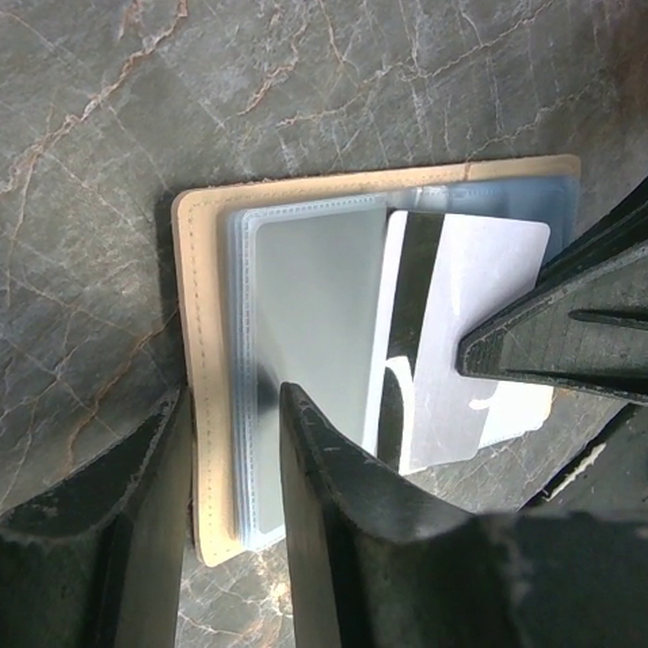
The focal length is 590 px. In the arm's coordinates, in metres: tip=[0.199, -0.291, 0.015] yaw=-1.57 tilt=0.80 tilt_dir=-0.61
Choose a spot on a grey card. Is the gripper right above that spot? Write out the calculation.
Grey card: pixel (471, 282)
Going straight down, the gripper lands at: (228, 395)
Offset right in the image ≈ 0.081 m
Offset up in the image ≈ 0.023 m
Image right, in the arm's axes = (cos(yaw), sin(yaw)) = (cos(-1.57), sin(-1.57)) = (0.001, -1.000)
Image up, in the arm's axes = (-sin(yaw), cos(yaw)) = (1.000, 0.001)
Move = offset right × image right + offset up × image up = 0.081 × (0.001, -1.000) + 0.023 × (1.000, 0.001) = (0.023, -0.081) m
Goal = tip + move = (0.199, -0.291) + (0.023, -0.081) = (0.222, -0.372) m
Length of the move = √(0.023² + (-0.081)²) = 0.084 m
Lined up (within 0.02 m)? 0.084 ≥ 0.02, so no
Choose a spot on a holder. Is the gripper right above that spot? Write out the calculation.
Holder: pixel (202, 282)
Going straight down, the gripper lands at: (228, 395)
Offset right in the image ≈ -0.006 m
Offset up in the image ≈ 0.030 m
Image right, in the arm's axes = (cos(yaw), sin(yaw)) = (cos(-1.57), sin(-1.57)) = (0.001, -1.000)
Image up, in the arm's axes = (-sin(yaw), cos(yaw)) = (1.000, 0.001)
Move = offset right × image right + offset up × image up = -0.006 × (0.001, -1.000) + 0.030 × (1.000, 0.001) = (0.030, 0.006) m
Goal = tip + move = (0.199, -0.291) + (0.030, 0.006) = (0.229, -0.285) m
Length of the move = √(0.030² + 0.006²) = 0.031 m
Lined up (within 0.02 m)? 0.031 ≥ 0.02, so no
